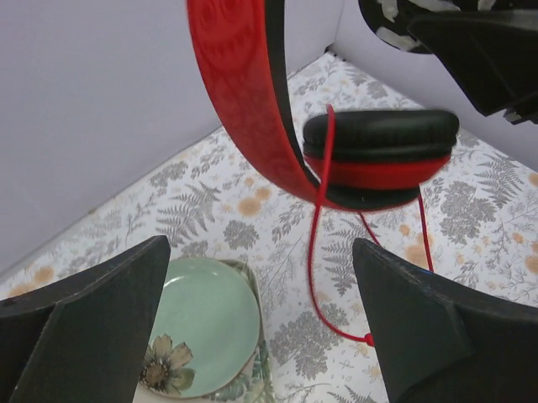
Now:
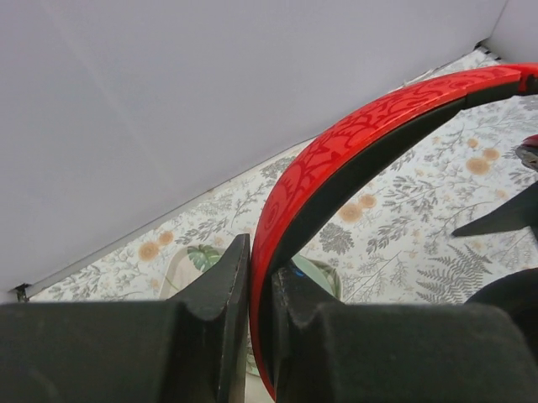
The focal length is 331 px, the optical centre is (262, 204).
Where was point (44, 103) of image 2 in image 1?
out of view
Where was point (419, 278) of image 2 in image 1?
[324, 254]
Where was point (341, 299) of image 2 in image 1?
[259, 292]
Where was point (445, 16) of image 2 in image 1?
[297, 21]
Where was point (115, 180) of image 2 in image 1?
out of view
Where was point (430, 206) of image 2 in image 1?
hidden
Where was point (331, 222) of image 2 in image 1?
[233, 219]
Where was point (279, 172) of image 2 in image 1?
[169, 179]
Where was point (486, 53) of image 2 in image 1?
[334, 55]
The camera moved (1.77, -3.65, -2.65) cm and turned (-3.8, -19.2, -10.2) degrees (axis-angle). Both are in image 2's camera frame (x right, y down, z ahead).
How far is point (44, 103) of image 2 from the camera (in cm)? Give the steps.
Same point in image 1: out of view, so can't triangulate
Depth ≈ 41.2 cm
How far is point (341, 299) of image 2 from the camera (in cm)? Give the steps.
Same point in image 1: (259, 292)
Lens distortion: small
With the camera's turn undone = (259, 292) rotated by (3.8, 19.2, 10.2) degrees = (358, 280)
Parallax in y = 280 − 299 = -19 px
Pixels from centre = 280 − 204 = 76 px
Depth = (focal length × move down − pixels from centre × move ahead) / parallax = (331 × (-3.65) − 76 × (-2.65)) / (-19) = (-1208.15 − (-201.4)) / (-19) = -1006.75 / (-19) = 53.0 cm
